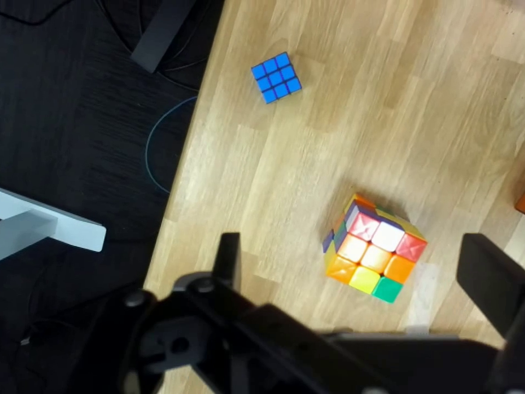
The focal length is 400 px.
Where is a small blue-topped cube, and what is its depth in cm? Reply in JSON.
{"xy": [273, 73], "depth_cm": 29.5}
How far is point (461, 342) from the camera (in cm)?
9.6
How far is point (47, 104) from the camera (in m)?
1.120
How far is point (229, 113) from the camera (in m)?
0.333
